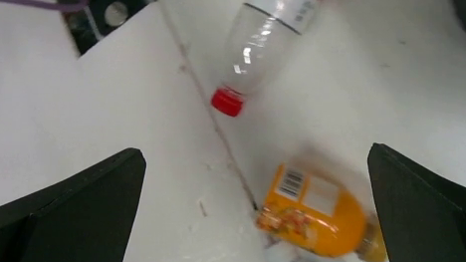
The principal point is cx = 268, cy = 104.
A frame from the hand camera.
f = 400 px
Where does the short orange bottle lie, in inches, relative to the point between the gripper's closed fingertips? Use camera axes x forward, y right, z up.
(6.9, 1.5, -2.7)

